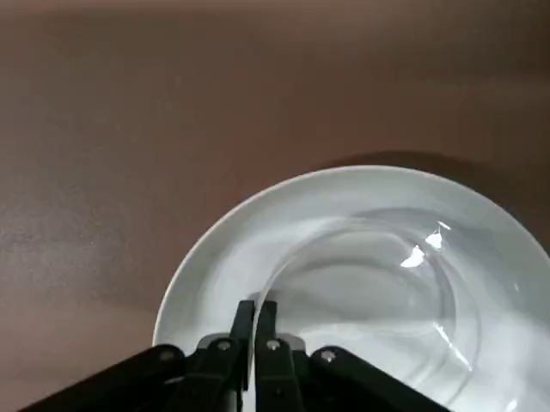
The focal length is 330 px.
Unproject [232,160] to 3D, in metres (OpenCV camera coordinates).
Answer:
(-0.020, -0.024, 0.155)

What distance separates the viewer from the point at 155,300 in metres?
0.167

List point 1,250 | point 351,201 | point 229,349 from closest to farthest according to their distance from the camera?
point 229,349 < point 351,201 < point 1,250

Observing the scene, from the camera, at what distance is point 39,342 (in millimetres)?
173

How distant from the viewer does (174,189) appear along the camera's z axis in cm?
15.8

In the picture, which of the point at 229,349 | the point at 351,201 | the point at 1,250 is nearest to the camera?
the point at 229,349

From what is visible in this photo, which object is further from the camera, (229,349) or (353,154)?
(353,154)

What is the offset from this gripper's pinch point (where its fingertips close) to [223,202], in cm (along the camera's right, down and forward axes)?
(-1.7, -5.4, 0.2)

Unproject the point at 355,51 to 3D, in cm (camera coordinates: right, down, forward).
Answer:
(3.5, -7.0, 14.6)

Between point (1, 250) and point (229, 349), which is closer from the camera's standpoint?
point (229, 349)

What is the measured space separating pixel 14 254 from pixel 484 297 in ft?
0.746

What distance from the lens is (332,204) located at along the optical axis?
145 millimetres

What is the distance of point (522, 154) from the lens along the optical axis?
150 mm

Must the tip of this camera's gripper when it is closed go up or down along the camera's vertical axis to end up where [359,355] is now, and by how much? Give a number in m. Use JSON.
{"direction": "down", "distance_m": 0.020}

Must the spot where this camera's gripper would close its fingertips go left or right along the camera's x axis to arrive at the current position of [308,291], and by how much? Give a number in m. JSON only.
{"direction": "right", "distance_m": 0.023}

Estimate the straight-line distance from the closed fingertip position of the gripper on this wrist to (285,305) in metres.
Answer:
0.014

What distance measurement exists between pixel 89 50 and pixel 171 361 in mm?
139

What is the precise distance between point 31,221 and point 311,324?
146 millimetres

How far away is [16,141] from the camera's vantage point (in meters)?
0.157

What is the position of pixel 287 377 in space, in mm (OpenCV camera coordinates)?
(3, 43, 86)

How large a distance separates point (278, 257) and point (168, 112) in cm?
8.4

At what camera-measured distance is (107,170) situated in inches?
6.22

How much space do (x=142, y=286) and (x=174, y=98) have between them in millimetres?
93

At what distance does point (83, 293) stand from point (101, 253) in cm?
2.4

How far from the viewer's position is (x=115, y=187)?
0.521 feet

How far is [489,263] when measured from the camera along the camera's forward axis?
5.71 inches
